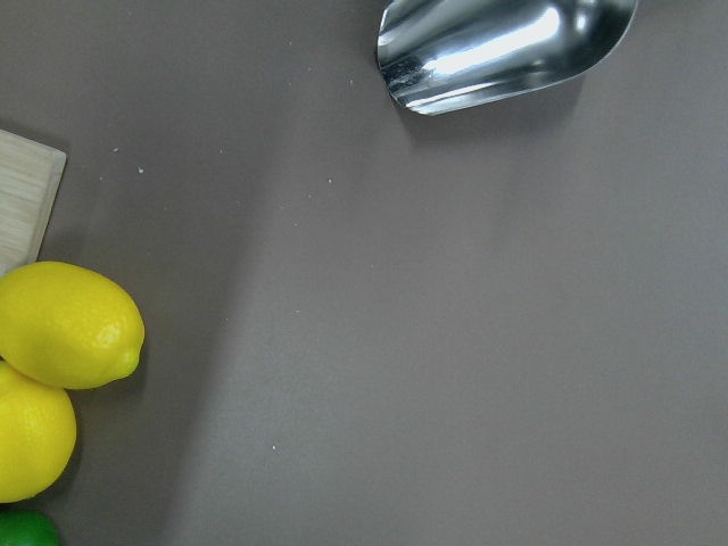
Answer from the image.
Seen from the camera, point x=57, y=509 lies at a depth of 353 mm.
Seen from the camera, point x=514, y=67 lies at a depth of 316 mm.
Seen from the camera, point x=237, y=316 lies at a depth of 347 mm.
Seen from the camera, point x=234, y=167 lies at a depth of 337 mm.
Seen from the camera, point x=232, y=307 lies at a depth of 347 mm.
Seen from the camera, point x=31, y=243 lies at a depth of 321 mm.
